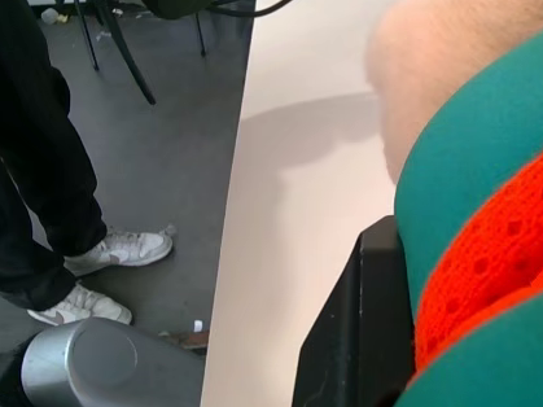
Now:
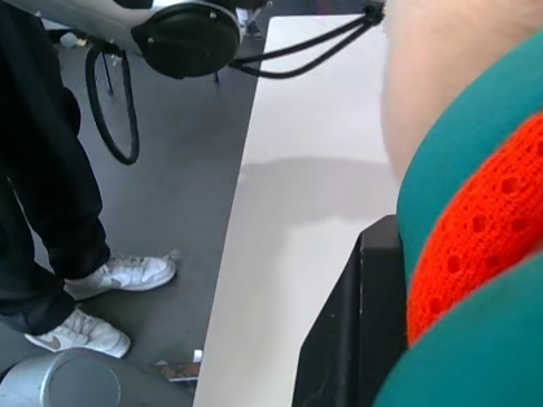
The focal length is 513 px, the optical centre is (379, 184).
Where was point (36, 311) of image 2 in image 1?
[39, 288]
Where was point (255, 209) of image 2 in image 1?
[258, 179]
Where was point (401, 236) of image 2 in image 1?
on the gripper
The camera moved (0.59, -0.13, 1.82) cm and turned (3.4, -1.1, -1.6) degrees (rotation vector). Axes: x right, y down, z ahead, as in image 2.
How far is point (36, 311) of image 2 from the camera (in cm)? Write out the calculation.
In image 1: (39, 288)
Lens distortion: small
With the camera's turn undone = (39, 288) rotated by (-3.4, 1.1, 1.6) degrees = (45, 309)
Parallax in x = 45 − 36 = 9 px, too small to triangulate
Estimated depth ≈ 102.9 cm
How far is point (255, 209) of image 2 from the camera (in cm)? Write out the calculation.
In image 1: (258, 179)
Lens distortion: small
With the camera's turn undone = (258, 179) rotated by (-3.4, 1.1, 1.6) degrees = (268, 206)
Parallax in x = 268 − 255 = 13 px
Pixels from centre = 268 − 379 = -111 px
Depth = (focal length × move right − pixels from centre × move ahead) / parallax = (513 × 0.59 − (-111) × 1.82) / 13 = (302.67 − (-202.02)) / 13 = 504.69 / 13 = 38.8 cm
